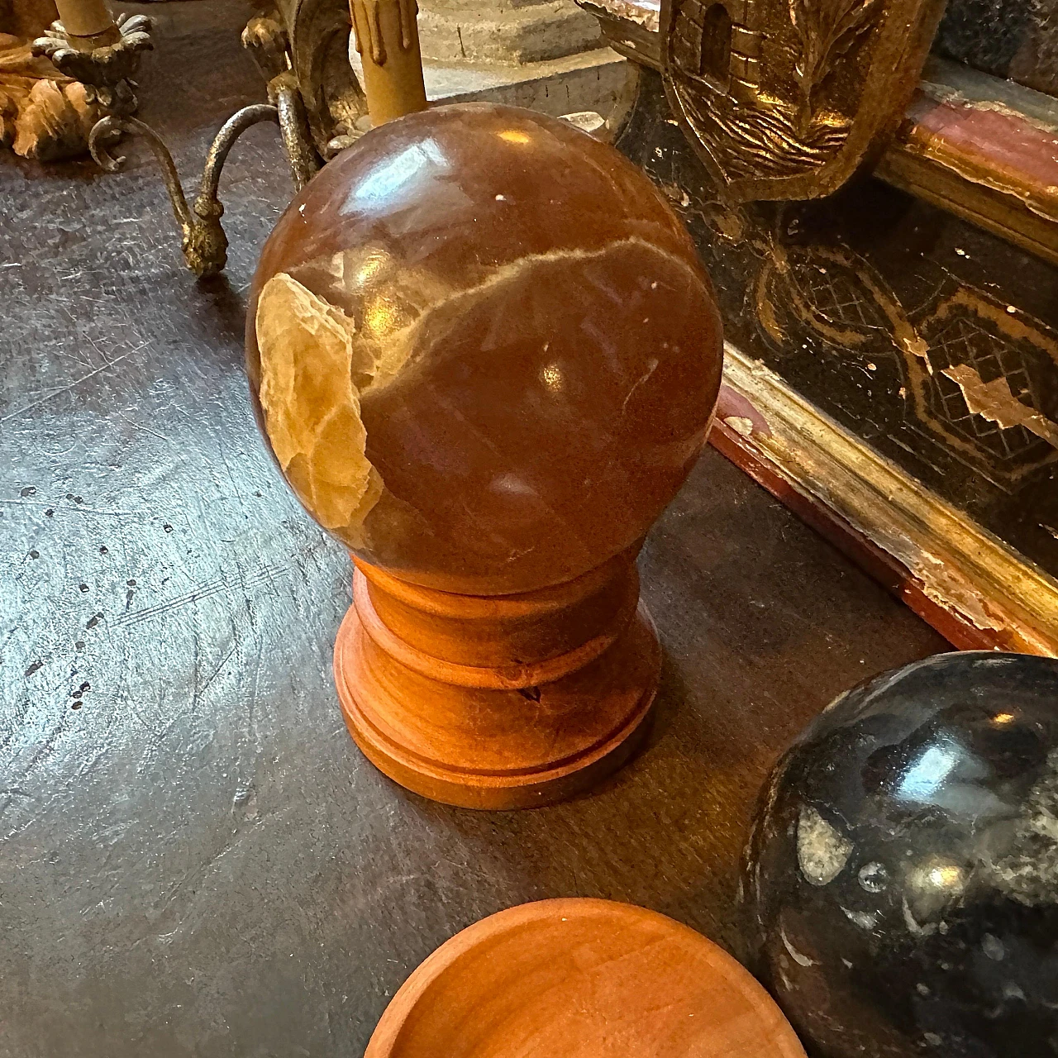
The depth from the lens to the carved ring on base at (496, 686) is 425 mm.
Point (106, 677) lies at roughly 488 mm from the camera.
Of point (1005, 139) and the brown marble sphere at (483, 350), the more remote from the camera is point (1005, 139).
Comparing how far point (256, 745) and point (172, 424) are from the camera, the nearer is point (256, 745).
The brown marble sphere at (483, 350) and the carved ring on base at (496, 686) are 118 mm apart.
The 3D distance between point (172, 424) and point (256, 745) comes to 174 mm.
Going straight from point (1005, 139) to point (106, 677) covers 319 mm.
